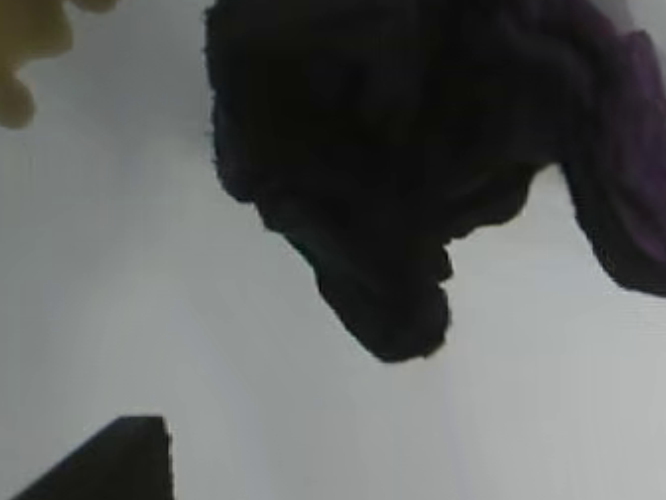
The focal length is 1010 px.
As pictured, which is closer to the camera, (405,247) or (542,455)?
(405,247)

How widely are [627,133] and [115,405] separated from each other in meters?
0.16

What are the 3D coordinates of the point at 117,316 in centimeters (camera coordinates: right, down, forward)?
(-5.6, 1.7, 27.5)

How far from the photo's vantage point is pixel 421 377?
0.26 meters

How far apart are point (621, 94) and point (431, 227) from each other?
44 mm

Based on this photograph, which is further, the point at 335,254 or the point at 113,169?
the point at 113,169

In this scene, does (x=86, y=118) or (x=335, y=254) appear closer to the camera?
(x=335, y=254)

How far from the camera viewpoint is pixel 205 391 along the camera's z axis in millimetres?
275

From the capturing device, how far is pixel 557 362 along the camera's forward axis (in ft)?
0.80

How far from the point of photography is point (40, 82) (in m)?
0.26

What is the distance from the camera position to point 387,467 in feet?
0.87

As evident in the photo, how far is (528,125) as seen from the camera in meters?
0.19

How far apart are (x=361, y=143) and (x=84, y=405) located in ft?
0.46

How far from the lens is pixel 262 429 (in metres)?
0.27

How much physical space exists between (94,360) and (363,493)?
0.08 m

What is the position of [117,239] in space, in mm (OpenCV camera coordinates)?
(-55, -3, 268)

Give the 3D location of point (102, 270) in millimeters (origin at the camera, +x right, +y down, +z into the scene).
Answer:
(-59, 5, 272)

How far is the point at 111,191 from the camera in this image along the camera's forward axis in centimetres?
26.4

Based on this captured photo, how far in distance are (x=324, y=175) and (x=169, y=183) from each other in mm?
81

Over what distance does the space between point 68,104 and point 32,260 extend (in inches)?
1.75

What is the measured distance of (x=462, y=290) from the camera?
245 millimetres
